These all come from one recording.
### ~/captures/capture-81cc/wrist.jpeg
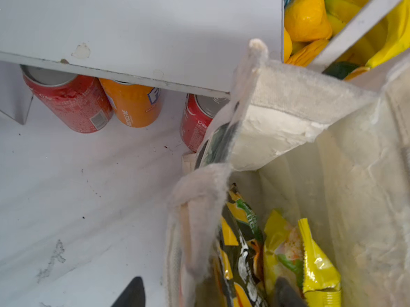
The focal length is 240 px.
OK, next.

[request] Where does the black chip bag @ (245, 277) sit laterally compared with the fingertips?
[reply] 1.2 inches to the right
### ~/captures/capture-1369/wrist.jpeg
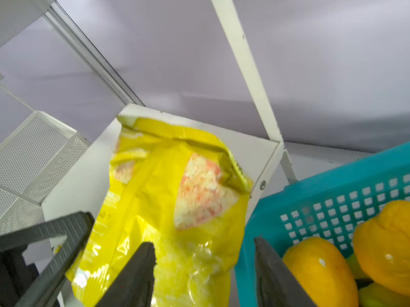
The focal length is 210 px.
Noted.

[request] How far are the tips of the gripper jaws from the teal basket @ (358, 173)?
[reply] ~6.2 inches
